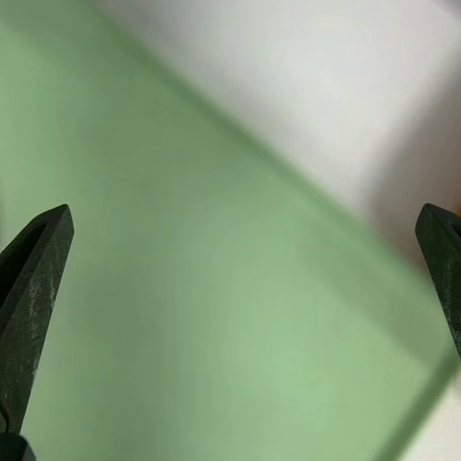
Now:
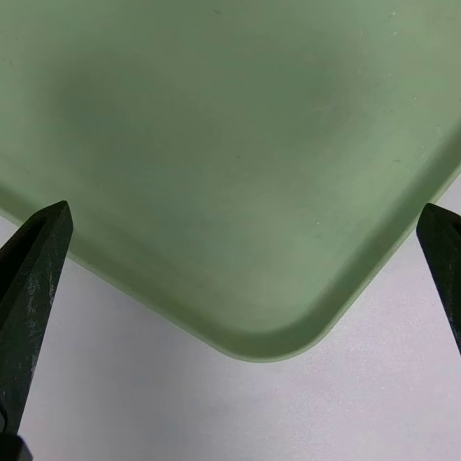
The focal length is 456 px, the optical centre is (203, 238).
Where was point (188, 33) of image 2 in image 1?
[172, 429]
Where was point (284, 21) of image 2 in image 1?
[234, 423]
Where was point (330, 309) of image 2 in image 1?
out of view
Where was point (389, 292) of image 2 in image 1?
out of view
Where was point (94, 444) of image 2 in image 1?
out of view
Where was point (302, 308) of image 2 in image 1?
out of view
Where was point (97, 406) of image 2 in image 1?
out of view
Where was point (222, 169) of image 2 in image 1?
out of view
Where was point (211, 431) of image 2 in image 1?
out of view
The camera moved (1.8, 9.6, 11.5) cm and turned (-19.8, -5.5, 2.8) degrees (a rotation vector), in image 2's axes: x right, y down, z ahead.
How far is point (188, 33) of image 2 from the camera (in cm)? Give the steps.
Match in image 1: (172, 429)
Lens distortion: small
With the camera's turn undone = (172, 429) rotated by (19.8, 5.5, -2.8) degrees = (222, 261)
Parallax in y = 261 - 33 = 228 px
Pixels from centre = 261 - 238 = 23 px
Depth = (focal length * move down - pixels from centre * move ahead) / parallax = (456 * 9.6 - 23 * 11.5) / 228 = (4377.6 - 264.5) / 228 = 4113.1 / 228 = 18.0 cm
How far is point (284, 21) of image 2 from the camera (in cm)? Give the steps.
Match in image 1: (234, 423)
Lens distortion: small
With the camera's turn undone = (234, 423) rotated by (19.8, 5.5, -2.8) degrees = (280, 255)
Parallax in y = 255 - 21 = 234 px
Pixels from centre = 255 - 238 = 17 px
Depth = (focal length * move down - pixels from centre * move ahead) / parallax = (456 * 9.6 - 17 * 11.5) / 234 = (4377.6 - 195.5) / 234 = 4182.1 / 234 = 17.9 cm
